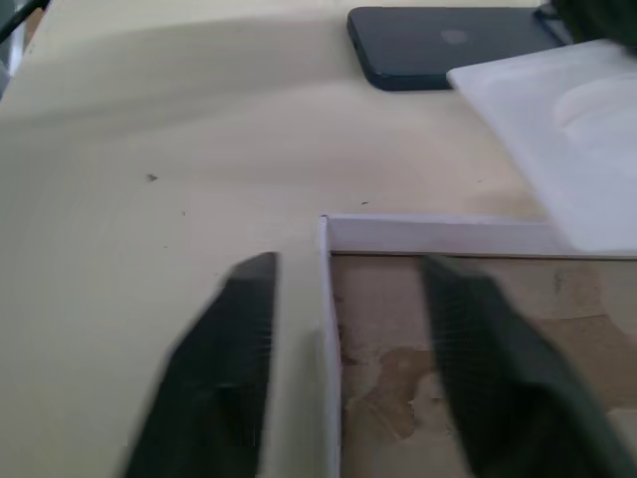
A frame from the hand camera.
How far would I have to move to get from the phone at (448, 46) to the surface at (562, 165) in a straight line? 14.9 centimeters
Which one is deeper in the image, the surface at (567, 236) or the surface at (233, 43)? the surface at (233, 43)
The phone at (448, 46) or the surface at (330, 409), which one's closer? the surface at (330, 409)
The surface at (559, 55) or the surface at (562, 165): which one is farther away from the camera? the surface at (559, 55)
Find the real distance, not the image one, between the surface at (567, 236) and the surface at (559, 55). 7.6 centimeters
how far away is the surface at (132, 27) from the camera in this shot 25.5 centimeters
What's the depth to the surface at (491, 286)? 8.0 centimeters
